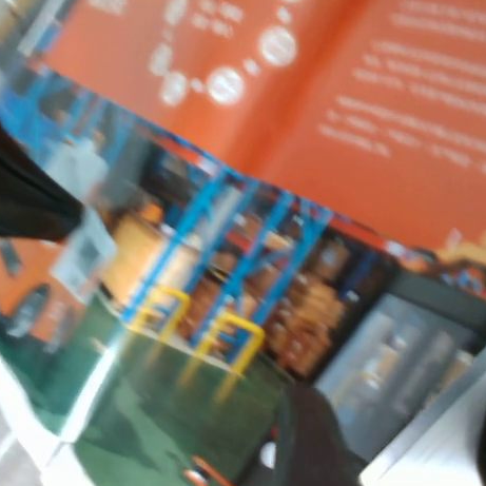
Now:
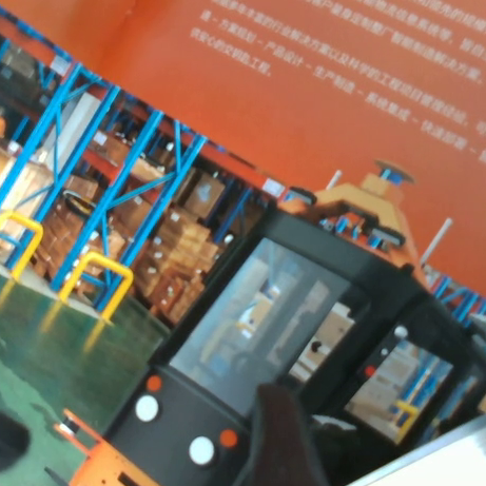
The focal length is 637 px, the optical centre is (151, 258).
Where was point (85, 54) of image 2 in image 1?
[230, 152]
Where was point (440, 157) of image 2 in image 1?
out of view
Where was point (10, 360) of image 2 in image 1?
[151, 411]
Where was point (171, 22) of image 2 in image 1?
[303, 125]
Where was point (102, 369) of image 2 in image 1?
[233, 419]
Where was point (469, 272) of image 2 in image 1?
out of view
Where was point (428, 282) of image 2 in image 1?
out of view
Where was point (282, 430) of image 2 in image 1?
on the gripper
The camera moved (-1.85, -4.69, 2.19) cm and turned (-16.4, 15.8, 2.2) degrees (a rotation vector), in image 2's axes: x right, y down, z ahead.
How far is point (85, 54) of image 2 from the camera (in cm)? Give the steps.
Match in image 1: (230, 152)
Lens distortion: small
Without the rotation = (230, 152) rotated by (16.4, -15.8, -2.2) degrees = (43, -53)
Parallax in y = -53 - 54 = -107 px
Pixels from centre = -53 - 258 = -311 px
Depth = (focal length * move down - pixels from centre * move ahead) / parallax = (637 * (-4.69) - (-311) * 2.19) / (-107) = (-2987.53 - (-681.09)) / (-107) = -2306.44 / (-107) = 21.6 cm
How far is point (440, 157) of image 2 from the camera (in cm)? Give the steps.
Match in image 1: out of view, so can't triangulate
Depth ~ 18.4 cm
